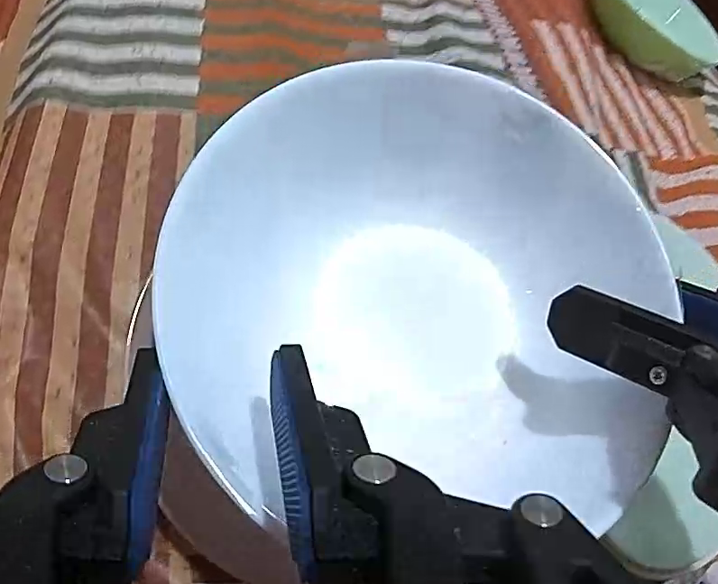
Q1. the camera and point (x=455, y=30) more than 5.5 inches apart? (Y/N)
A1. Y

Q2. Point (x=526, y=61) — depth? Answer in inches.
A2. 13.2 inches

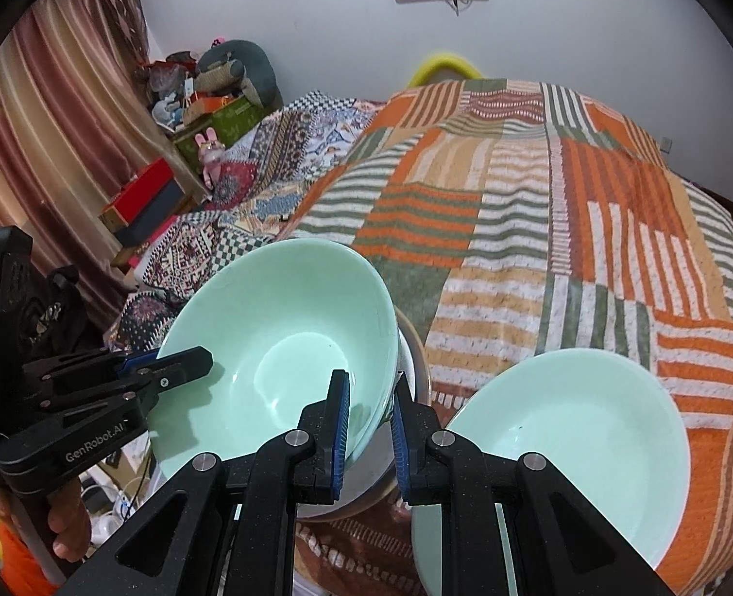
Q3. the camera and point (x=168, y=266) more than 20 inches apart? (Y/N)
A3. Y

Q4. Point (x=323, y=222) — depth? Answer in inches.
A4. 13.6 inches

